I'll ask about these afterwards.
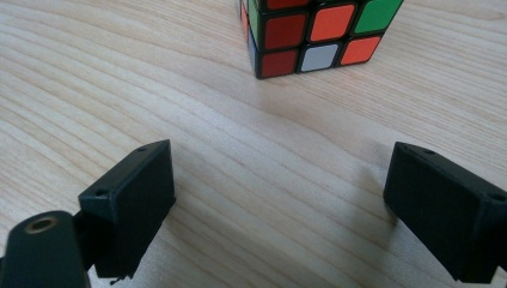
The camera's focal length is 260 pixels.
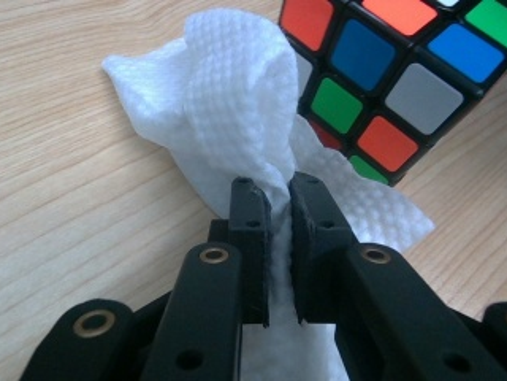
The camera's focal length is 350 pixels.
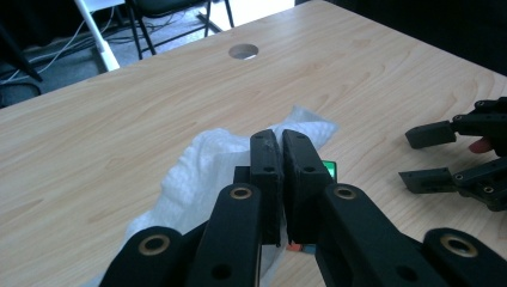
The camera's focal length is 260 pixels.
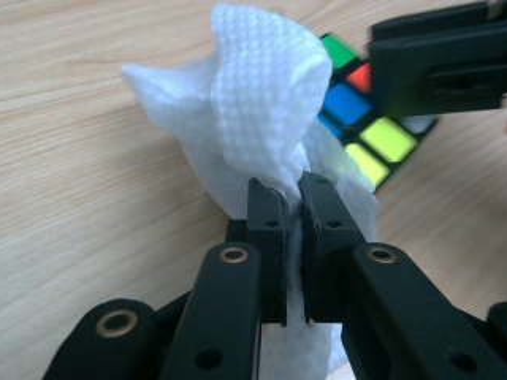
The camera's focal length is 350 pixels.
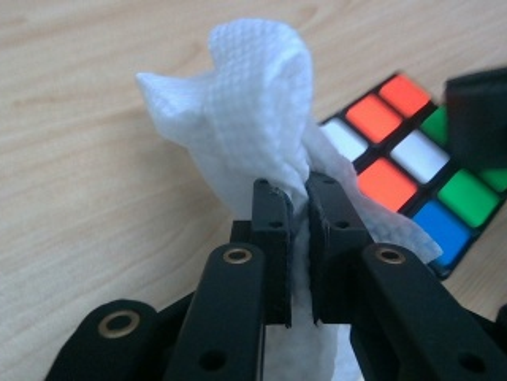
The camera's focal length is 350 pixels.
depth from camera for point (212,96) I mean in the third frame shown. 0.358 m.
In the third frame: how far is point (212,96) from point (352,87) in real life 0.194 m.
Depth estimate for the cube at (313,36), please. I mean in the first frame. 0.103 m.
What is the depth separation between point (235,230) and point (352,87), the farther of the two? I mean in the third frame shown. 0.300 m.
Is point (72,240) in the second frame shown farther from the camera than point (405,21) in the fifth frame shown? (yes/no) No.
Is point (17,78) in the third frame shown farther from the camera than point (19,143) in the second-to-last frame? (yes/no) Yes.
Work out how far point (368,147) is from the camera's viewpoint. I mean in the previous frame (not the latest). 0.111 m.
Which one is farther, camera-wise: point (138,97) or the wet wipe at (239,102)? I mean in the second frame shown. Point (138,97).
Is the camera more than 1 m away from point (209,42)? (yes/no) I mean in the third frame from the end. No.
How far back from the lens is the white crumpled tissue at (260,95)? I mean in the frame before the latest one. 0.081 m.
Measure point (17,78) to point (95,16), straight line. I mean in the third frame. 0.619 m.
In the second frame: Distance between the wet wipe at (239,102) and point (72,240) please 0.070 m.
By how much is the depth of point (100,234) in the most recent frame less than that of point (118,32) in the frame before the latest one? 0.055 m.
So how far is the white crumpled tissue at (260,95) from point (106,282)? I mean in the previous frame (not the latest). 0.093 m.
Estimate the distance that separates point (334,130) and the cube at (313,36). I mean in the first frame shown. 0.039 m.
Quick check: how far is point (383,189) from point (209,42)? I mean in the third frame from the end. 0.363 m.
